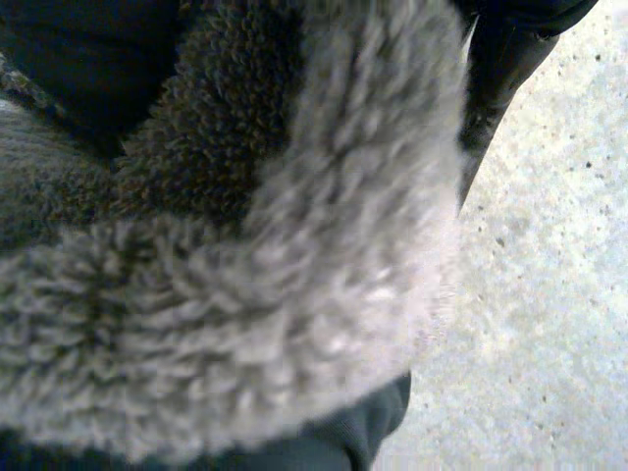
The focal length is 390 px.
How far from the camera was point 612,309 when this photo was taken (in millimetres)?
497

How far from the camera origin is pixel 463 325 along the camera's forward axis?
0.54 m

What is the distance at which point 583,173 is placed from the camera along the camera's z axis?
49.1cm

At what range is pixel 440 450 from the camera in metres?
0.56

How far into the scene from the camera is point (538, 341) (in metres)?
0.52

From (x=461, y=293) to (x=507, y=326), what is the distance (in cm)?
7.5

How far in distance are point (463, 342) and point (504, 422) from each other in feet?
0.41

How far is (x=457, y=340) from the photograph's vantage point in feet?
1.78

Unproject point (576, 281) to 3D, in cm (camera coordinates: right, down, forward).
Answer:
(34.9, 6.4, 50.3)

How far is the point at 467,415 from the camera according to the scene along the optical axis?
54.9 centimetres

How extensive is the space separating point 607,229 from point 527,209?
99mm

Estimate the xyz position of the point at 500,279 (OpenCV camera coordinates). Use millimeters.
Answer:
(259, 64, 523)

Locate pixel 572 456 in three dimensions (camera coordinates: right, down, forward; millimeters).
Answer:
(357, 306, 523)

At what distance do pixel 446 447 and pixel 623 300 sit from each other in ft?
1.02

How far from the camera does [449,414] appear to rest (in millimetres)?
554

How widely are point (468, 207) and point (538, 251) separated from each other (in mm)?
107

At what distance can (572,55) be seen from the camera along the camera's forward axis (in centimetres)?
48.3

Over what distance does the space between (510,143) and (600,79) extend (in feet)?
0.41
